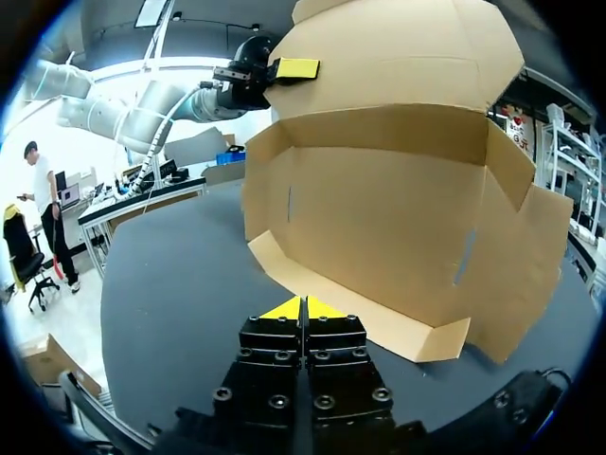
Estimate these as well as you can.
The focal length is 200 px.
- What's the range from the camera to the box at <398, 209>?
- About 14.8 centimeters
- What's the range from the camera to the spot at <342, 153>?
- About 17.8 centimeters
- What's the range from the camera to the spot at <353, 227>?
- About 18.3 centimeters
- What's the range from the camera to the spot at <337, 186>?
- About 18.7 centimeters
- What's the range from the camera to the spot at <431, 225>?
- About 13.0 centimeters
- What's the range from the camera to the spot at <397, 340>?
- About 13.6 centimeters
